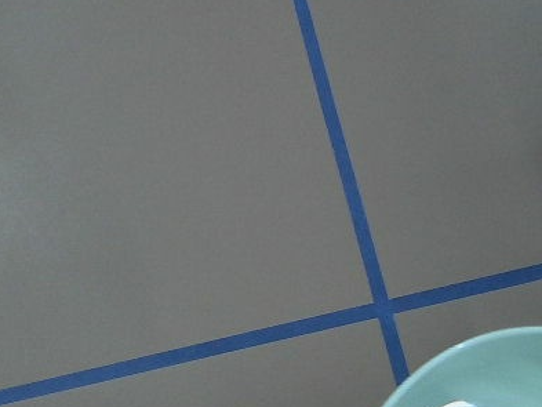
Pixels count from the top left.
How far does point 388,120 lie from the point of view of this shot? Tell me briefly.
44.5cm, roughly.
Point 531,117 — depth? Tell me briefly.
That's 43.3cm.
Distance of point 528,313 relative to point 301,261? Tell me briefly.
Around 14.9cm, point to point.
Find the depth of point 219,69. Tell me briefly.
About 46.9cm from the camera.
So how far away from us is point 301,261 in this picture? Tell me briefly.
Around 42.9cm.
